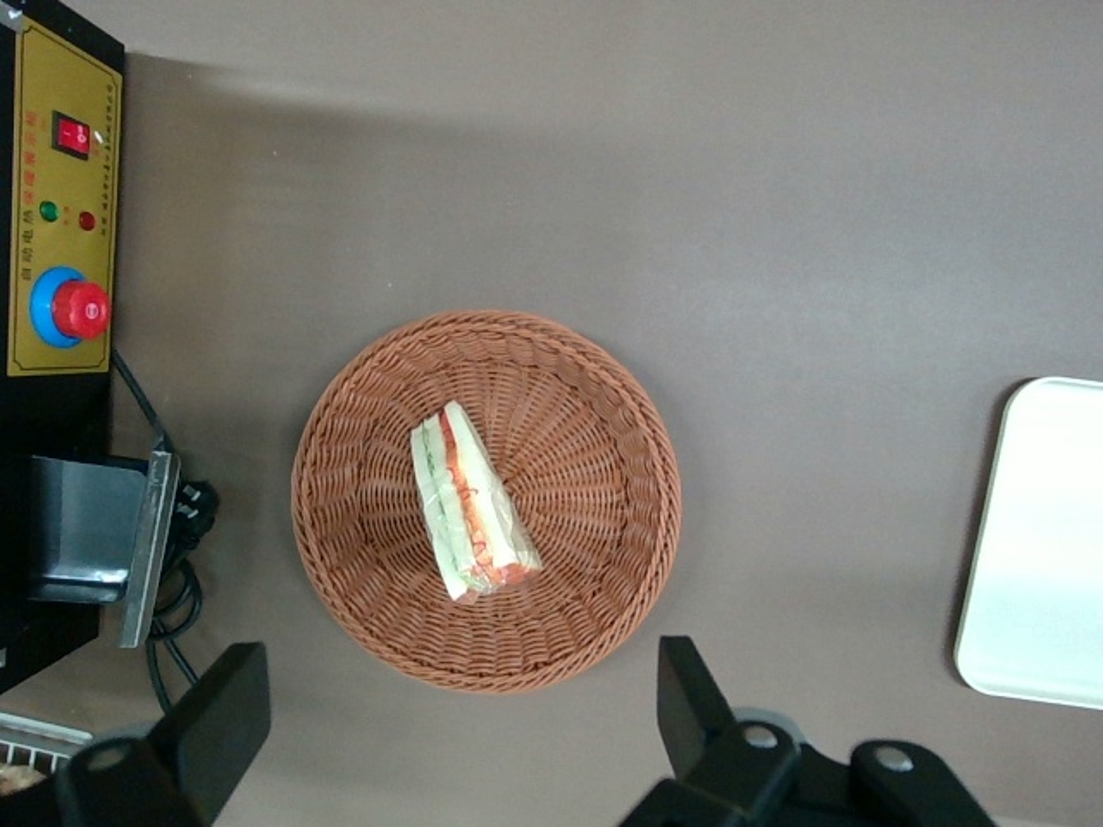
the round reddish-brown basket width, estimated	294 mm
viewer distance to the sandwich	484 mm
distance from camera to the red button	476 mm
